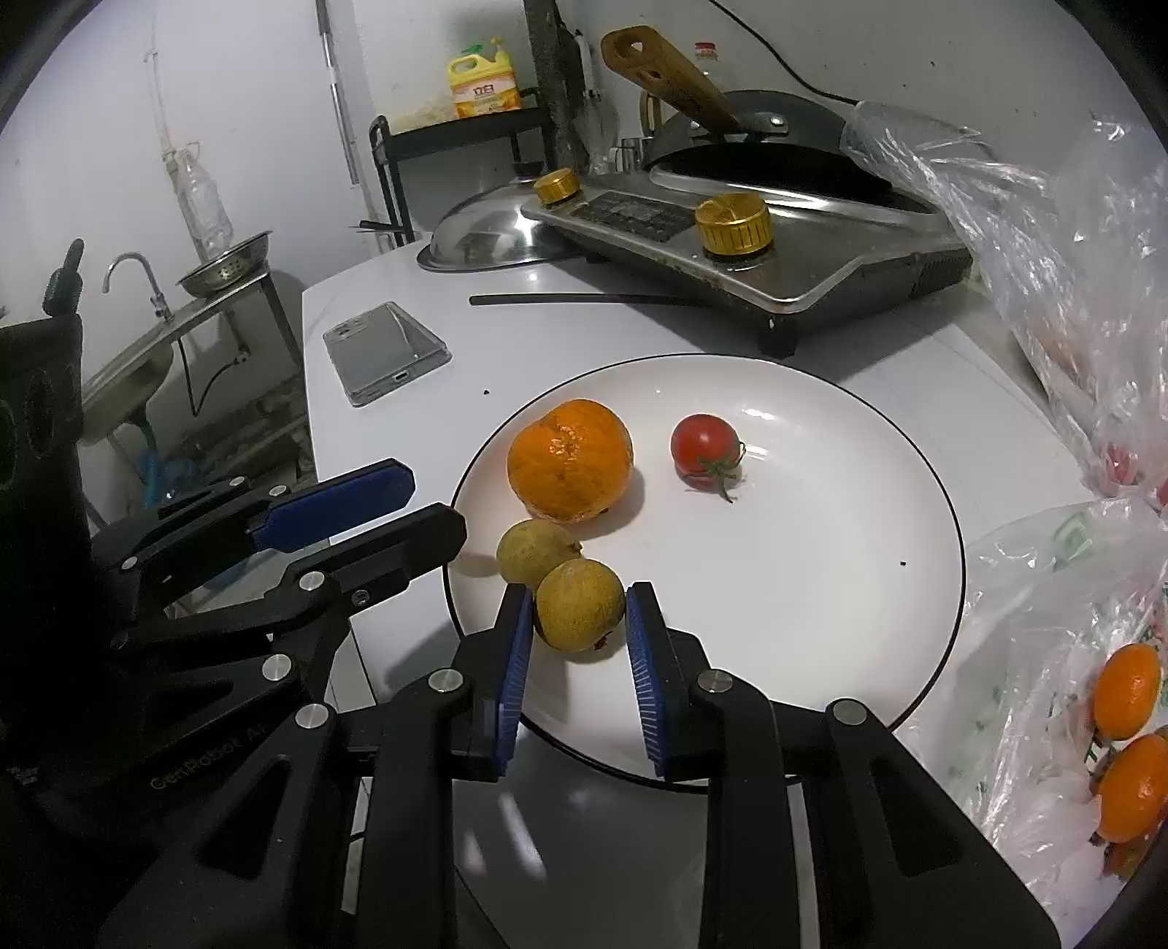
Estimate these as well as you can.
> I'd like to know which is nearer the camera: the small yellow-brown round fruit located at (582, 594) or the orange located at (569, 466).
The small yellow-brown round fruit.
> Do you know how wide the orange located at (569, 466) is?
1.7 inches.
> Looking at the picture, what's the actual width of the small yellow-brown round fruit located at (582, 594)?
1.0 inches.
> At what distance from the camera does the white plate located at (825, 588) appear?
5.3 inches.
